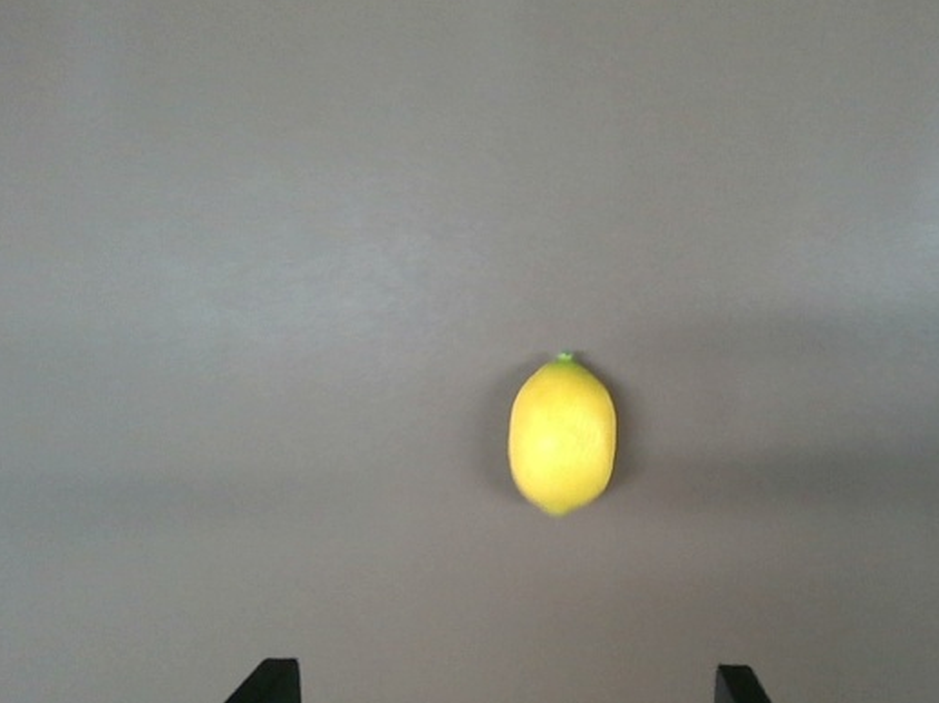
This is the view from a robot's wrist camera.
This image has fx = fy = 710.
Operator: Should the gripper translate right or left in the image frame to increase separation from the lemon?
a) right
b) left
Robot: b
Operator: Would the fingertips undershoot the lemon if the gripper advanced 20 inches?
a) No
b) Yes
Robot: a
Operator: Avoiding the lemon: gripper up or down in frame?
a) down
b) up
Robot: a
